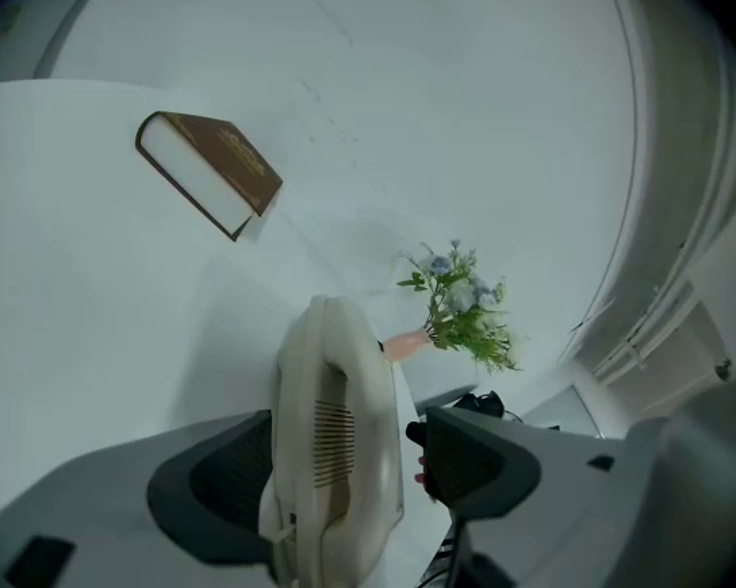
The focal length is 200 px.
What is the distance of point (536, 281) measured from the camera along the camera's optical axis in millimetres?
755

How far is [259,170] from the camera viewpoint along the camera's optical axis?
0.864 ft

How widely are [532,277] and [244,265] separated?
97.2 cm

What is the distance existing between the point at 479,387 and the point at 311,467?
5.978 feet

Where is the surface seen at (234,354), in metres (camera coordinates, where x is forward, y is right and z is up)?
(0.137, -0.104, -0.047)

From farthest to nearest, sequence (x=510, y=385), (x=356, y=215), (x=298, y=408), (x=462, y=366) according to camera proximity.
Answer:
(x=510, y=385) → (x=462, y=366) → (x=356, y=215) → (x=298, y=408)

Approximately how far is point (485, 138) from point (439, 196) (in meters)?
0.18

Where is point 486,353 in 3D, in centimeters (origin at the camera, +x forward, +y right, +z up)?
(40.3, 25.8, -12.5)

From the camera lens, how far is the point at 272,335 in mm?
192

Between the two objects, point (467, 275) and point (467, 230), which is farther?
point (467, 230)

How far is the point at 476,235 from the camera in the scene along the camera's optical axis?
0.55m

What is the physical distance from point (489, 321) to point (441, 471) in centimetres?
41.1

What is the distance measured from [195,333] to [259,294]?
96 millimetres

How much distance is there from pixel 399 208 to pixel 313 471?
47.9 centimetres

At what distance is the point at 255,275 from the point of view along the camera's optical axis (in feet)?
0.71

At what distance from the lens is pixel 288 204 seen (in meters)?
0.39

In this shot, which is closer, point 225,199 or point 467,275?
point 225,199

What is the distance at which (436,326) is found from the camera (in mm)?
460

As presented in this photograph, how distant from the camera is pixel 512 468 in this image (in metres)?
0.04

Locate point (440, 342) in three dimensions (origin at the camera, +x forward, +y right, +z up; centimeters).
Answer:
(46.4, 17.2, -11.4)

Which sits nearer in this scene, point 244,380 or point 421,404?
point 244,380

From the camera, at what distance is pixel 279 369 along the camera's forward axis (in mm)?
174

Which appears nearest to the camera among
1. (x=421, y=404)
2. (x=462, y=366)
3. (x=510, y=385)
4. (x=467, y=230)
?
(x=467, y=230)
